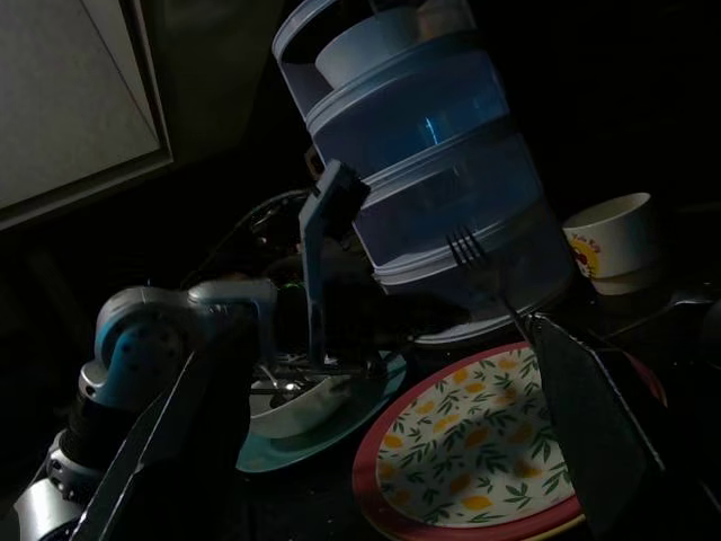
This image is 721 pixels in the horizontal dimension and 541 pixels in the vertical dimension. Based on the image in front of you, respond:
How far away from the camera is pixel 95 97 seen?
1.080m

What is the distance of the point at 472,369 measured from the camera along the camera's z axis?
402 millimetres

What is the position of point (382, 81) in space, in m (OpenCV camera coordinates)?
(0.028, -0.186, 0.474)

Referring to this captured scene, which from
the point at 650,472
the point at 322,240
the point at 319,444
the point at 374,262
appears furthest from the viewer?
the point at 374,262

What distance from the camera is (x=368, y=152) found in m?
0.538

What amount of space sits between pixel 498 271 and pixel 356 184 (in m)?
0.278

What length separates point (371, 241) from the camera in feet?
1.801

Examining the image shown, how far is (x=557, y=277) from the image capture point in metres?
0.501

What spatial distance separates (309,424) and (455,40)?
430mm

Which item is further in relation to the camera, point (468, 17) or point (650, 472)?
point (468, 17)

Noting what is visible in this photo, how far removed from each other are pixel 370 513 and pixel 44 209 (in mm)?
1377

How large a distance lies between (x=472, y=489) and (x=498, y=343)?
21.8 centimetres

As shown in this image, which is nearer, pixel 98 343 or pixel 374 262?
pixel 98 343

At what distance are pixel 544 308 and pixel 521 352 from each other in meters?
0.112

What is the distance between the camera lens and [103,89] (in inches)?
42.20

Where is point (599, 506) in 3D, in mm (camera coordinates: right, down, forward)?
(41, 42, 73)

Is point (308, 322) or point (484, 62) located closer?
point (308, 322)

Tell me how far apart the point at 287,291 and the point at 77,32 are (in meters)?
0.971

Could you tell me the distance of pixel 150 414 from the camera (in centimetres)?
7.2

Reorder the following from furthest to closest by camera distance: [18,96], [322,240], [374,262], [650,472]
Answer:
[18,96], [374,262], [322,240], [650,472]

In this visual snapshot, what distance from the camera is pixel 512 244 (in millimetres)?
475

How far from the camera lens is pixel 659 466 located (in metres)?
0.061

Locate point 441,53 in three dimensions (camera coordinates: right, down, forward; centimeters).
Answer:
(8.8, -21.2, 46.6)
